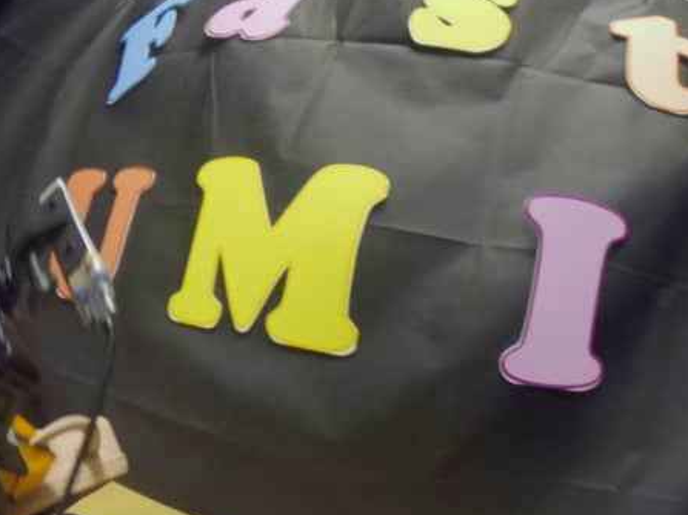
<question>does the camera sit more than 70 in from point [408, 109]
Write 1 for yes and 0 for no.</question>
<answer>0</answer>
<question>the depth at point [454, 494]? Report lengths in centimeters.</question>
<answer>Roughly 70.8 cm.</answer>
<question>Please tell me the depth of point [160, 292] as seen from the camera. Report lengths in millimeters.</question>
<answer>Its depth is about 858 mm.</answer>
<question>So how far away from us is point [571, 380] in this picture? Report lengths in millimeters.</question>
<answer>About 694 mm from the camera.</answer>
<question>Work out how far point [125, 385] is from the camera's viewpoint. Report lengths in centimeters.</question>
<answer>That's 83.1 cm.</answer>
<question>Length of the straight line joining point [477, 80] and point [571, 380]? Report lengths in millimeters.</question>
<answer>~603 mm</answer>
